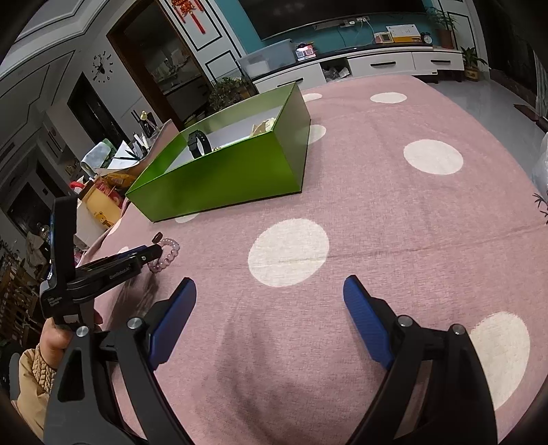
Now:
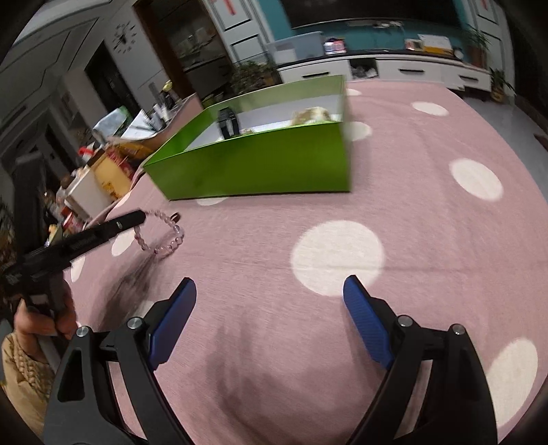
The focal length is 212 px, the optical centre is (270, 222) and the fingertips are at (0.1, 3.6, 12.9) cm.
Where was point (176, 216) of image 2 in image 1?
[159, 235]
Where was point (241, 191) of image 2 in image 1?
[211, 205]
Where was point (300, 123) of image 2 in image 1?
[255, 135]
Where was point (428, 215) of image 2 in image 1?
[377, 201]
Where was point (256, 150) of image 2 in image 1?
[220, 165]
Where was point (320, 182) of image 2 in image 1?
[273, 188]
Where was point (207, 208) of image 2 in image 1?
[183, 225]
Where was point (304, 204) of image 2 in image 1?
[261, 209]
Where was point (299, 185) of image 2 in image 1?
[255, 193]
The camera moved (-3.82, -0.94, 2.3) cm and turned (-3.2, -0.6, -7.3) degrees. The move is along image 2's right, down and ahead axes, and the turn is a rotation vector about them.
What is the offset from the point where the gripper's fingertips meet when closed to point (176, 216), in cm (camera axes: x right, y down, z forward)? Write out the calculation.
Match in image 1: (159, 235)
Lens distortion: too large to triangulate
Estimated depth ≈ 26.7 cm
Right of the camera ≈ -12.8 cm
Down from the camera ≈ -0.8 cm
Offset = (right, down, depth) − fingertips = (-12.8, -0.8, 26.7) − (0.1, 3.6, 12.9) = (-12.9, -4.4, 13.8) cm
Between the fingers? no
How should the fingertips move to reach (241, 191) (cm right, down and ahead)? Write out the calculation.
Match in image 1: (211, 205)
Lens distortion: too large to triangulate
Estimated depth ≈ 24.1 cm
Right of the camera = (x − centre x) × depth ÷ focal length = (241 − 270) × 24.1 ÷ 212 = -3.3 cm
Down from the camera = (y − centre y) × depth ÷ focal length = (191 − 222) × 24.1 ÷ 212 = -3.5 cm
Offset = (right, down, depth) − fingertips = (-3.3, -3.5, 24.1) − (0.1, 3.6, 12.9) = (-3.4, -7.1, 11.2) cm
Between the fingers? no
